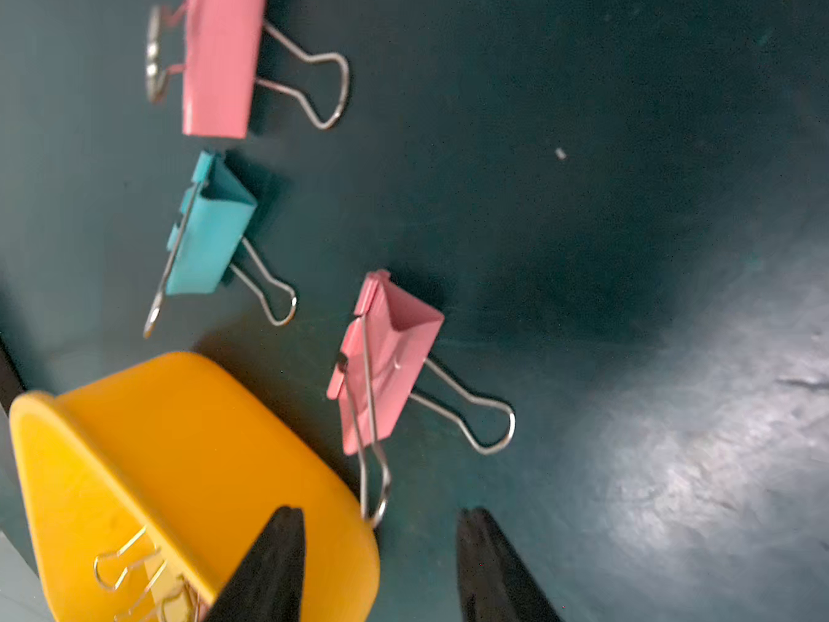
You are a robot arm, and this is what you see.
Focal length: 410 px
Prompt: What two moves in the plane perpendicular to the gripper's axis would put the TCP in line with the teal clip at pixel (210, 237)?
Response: left: 6.0 centimeters, up: 3.9 centimeters

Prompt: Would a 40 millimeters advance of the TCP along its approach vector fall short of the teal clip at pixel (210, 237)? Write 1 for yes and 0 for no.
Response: 1

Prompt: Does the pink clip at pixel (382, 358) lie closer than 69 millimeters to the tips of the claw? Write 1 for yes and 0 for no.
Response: 1

